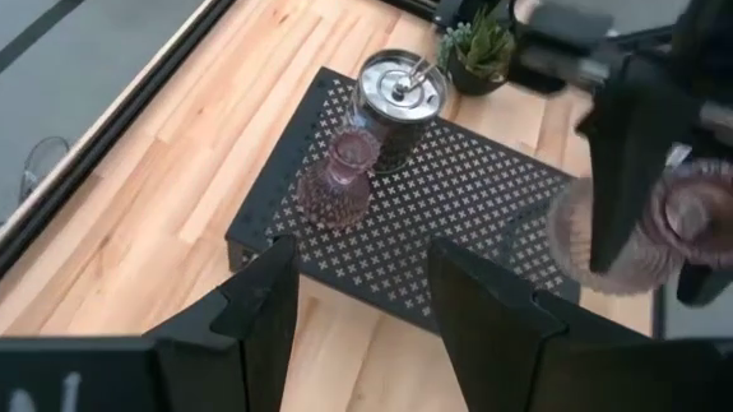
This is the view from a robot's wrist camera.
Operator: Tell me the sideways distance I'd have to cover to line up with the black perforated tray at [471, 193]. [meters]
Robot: 0.131 right
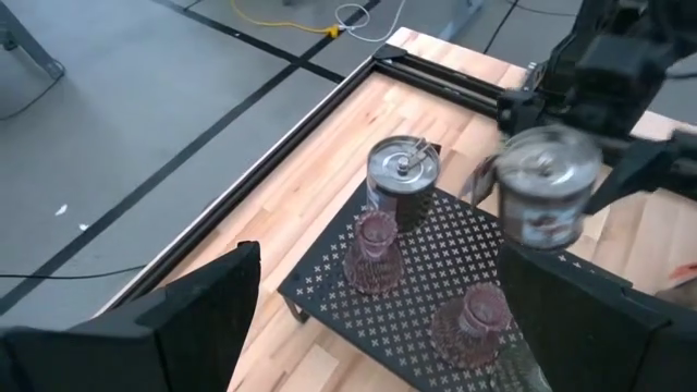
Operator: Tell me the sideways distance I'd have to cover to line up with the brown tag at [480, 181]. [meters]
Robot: 0.110 right
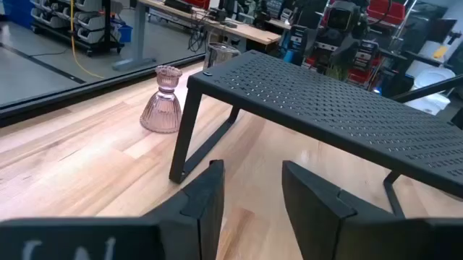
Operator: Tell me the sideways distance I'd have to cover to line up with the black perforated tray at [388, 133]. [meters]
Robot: 0.140 right
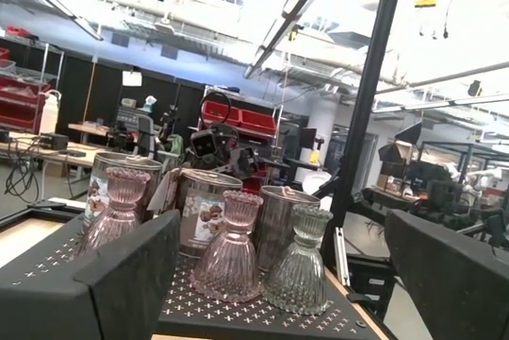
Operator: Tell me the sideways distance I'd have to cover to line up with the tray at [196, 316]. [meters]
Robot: 0.059 left
